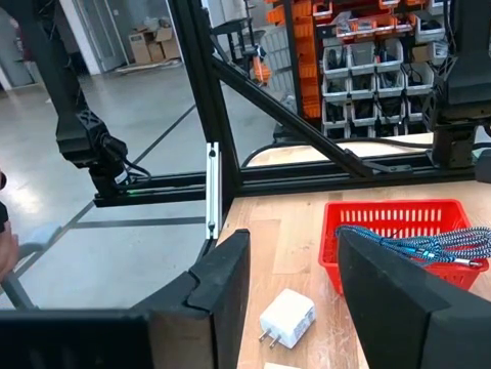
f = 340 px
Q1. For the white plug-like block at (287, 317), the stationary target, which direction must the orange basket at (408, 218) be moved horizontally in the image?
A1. left

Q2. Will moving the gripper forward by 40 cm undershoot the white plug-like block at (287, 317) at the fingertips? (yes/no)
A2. no

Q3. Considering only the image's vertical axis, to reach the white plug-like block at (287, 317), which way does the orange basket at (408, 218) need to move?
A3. down

